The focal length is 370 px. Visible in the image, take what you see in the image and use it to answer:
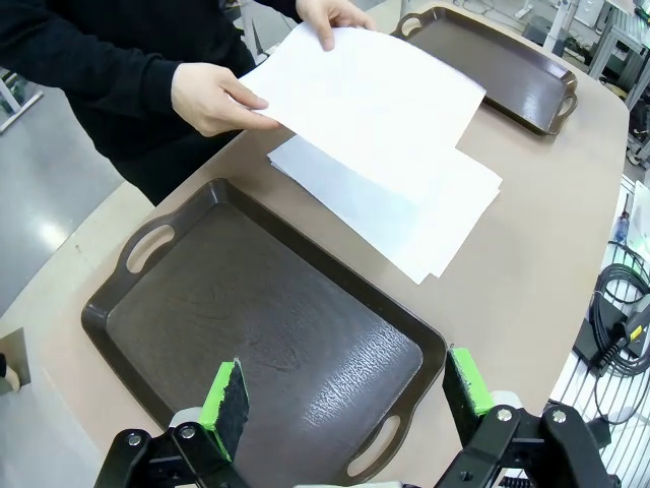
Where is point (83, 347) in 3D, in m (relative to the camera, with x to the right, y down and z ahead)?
(-0.342, 0.116, 0.417)

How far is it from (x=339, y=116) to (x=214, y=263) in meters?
0.245

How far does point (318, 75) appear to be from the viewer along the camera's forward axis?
15.86 inches

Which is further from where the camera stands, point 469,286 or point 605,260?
point 605,260

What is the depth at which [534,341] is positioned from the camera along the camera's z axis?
42.5 centimetres

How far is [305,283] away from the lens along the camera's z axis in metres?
0.454

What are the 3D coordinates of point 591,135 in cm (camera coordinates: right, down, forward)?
(53.6, -26.1, 58.6)

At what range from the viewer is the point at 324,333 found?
0.428 metres

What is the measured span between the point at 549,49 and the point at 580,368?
1997 millimetres

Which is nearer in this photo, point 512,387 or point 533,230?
point 512,387

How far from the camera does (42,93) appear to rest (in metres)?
2.063

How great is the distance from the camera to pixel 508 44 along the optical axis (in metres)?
0.674

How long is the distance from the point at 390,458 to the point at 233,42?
71.2cm

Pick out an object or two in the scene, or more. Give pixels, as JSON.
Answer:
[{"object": "raised sheet", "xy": [376, 103]}]

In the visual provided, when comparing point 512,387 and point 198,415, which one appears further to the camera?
point 512,387

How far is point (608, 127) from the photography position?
603 millimetres

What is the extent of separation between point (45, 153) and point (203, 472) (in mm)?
2589

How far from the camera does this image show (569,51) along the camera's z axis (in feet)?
7.060
